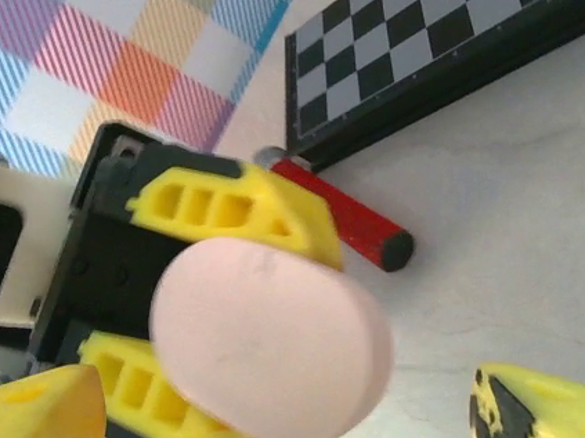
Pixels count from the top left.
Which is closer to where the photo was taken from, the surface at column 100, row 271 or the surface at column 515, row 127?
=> The surface at column 100, row 271.
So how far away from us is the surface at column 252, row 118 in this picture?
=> 71.8 cm.
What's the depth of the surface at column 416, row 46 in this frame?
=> 48.3 cm.
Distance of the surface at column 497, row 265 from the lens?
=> 40.7 cm.
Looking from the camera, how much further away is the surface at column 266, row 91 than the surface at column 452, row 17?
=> 25.2 cm.
